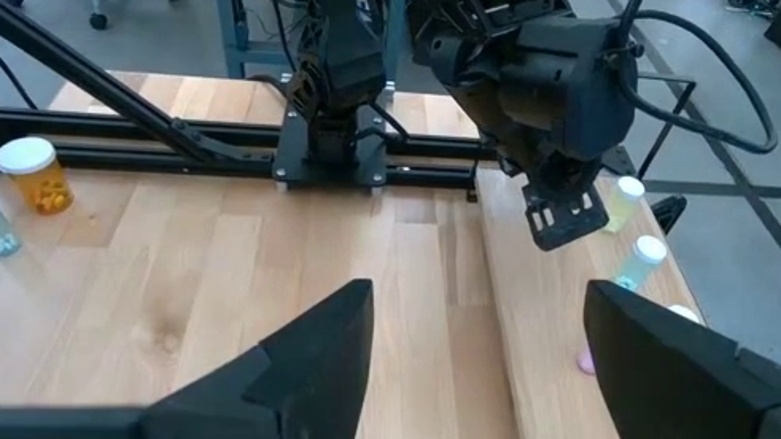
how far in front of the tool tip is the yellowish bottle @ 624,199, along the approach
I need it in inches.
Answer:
About 15.2 in
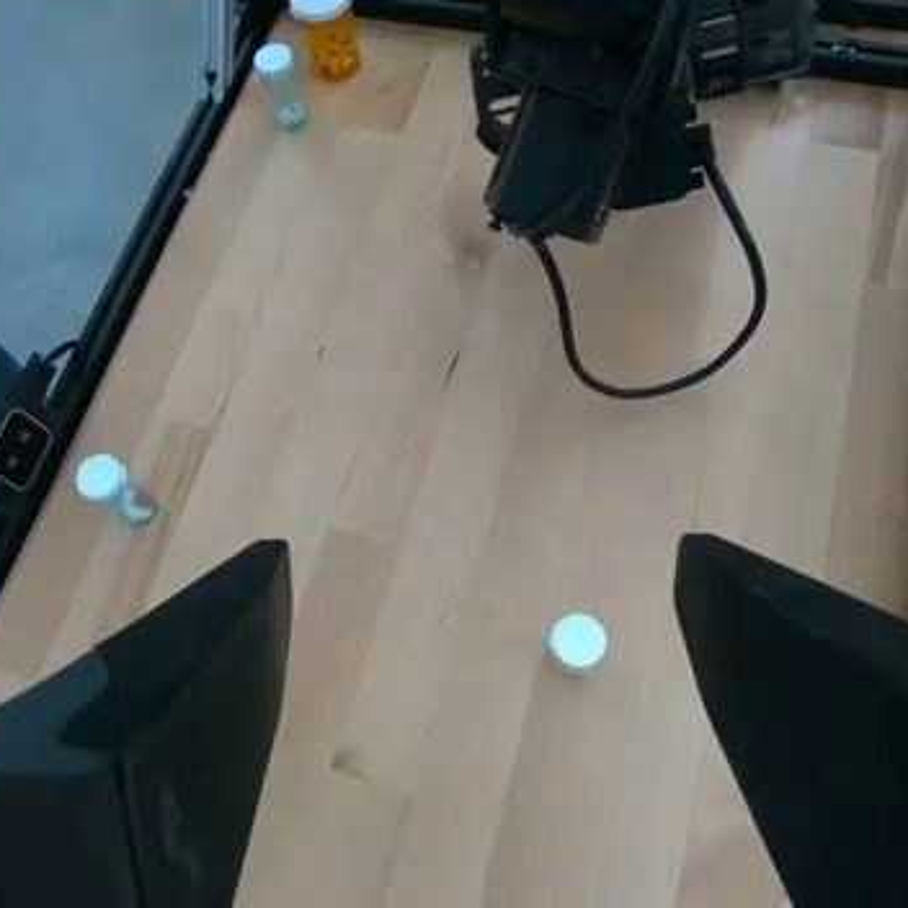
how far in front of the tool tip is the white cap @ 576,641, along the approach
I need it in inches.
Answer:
About 9.8 in
